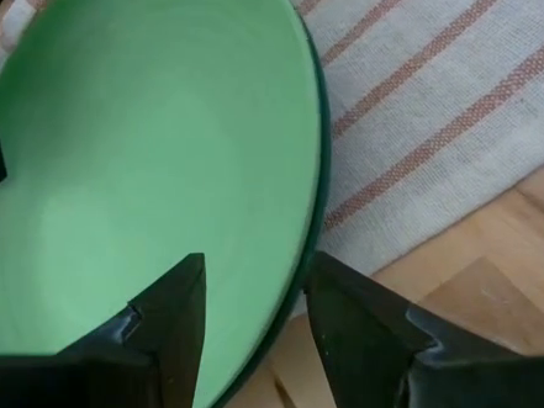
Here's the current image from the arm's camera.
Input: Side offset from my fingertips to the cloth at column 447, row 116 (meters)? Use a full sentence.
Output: The TCP must translate sideways to align with the cloth at column 447, row 116, by 0.071 m right.
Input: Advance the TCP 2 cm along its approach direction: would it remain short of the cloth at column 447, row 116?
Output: yes
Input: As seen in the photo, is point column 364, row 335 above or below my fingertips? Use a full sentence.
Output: In the photo, point column 364, row 335 is below the fingertips.
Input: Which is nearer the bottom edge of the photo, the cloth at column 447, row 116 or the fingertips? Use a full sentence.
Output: The fingertips are nearer the bottom of the photo than the cloth at column 447, row 116.
